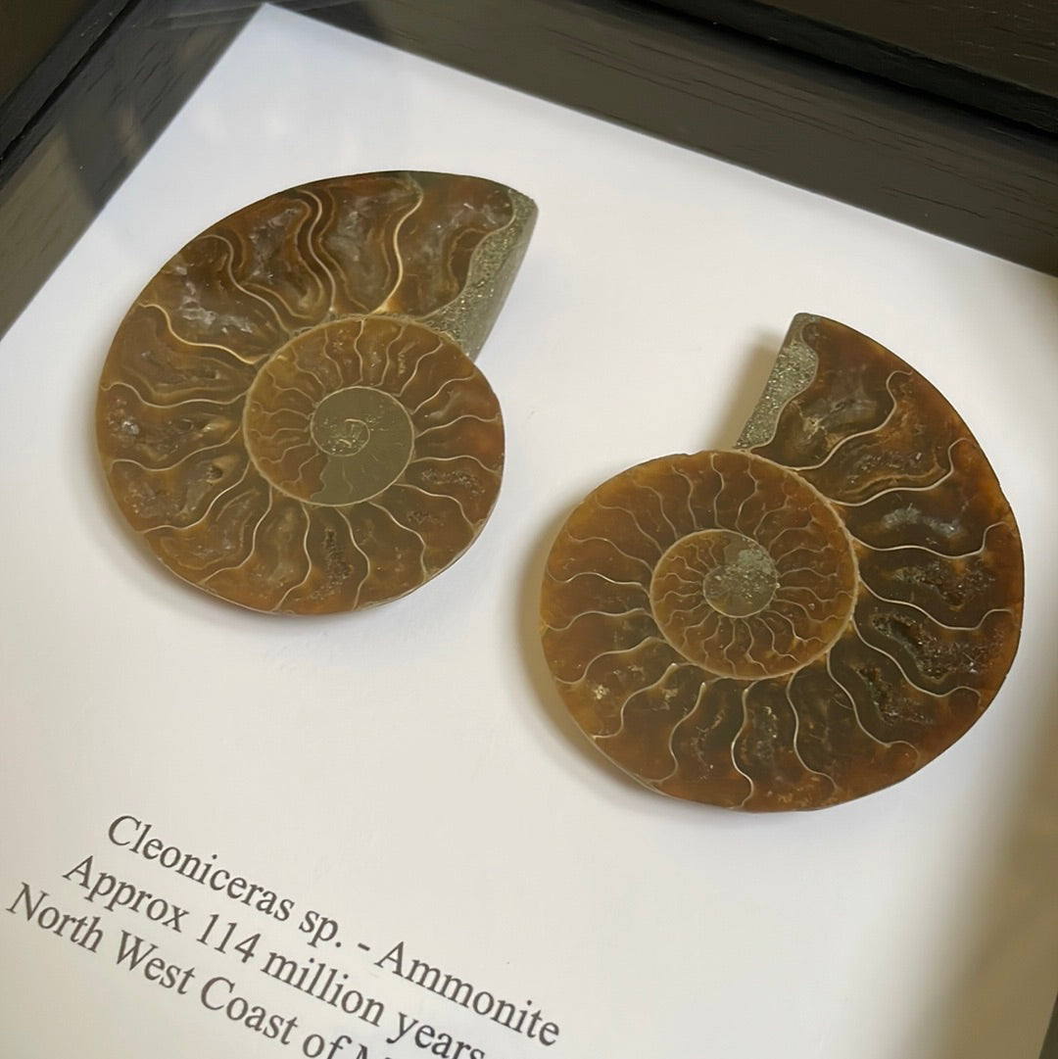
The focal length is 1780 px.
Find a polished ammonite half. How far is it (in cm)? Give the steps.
Location: (792, 591)
Endpoints: (597, 744), (978, 447)
Span in the image = √((978 - 597)² + (744 - 447)²) = 483 px
Real span ≈ 5.4 cm
Depth = focal length × real span / span in the image = 1780 × 5.4 / 483 = 19.9 cm
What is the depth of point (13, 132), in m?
0.212
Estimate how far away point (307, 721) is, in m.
0.202
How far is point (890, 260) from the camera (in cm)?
23.0
